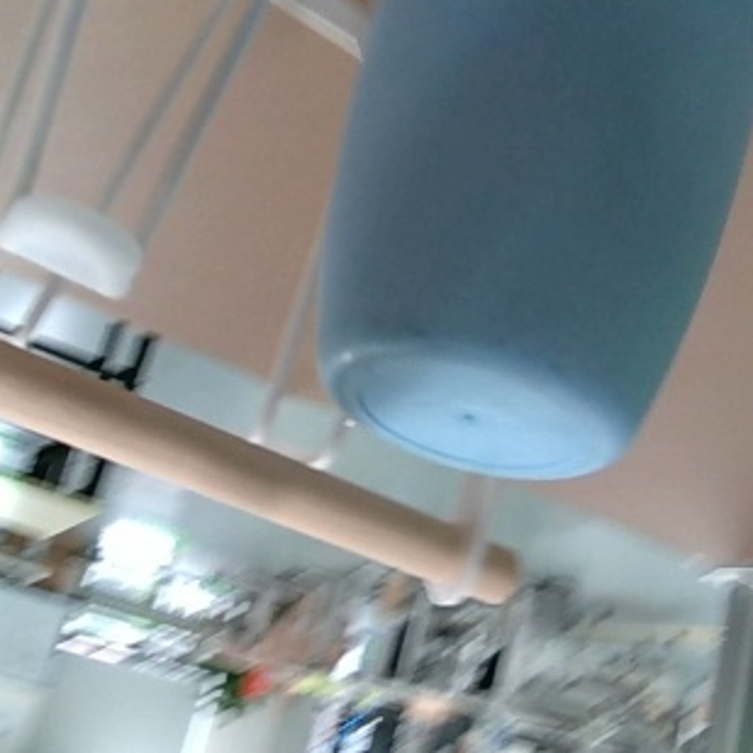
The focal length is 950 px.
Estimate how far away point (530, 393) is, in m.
0.137
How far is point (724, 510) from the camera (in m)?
0.701
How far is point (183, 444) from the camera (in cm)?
18.4
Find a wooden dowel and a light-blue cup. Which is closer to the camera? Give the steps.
Wooden dowel: pixel (47, 378), depth: about 17.2 cm
Light-blue cup: pixel (556, 147), depth: about 14.0 cm
Depths: 14.0 < 17.2
Answer: light-blue cup
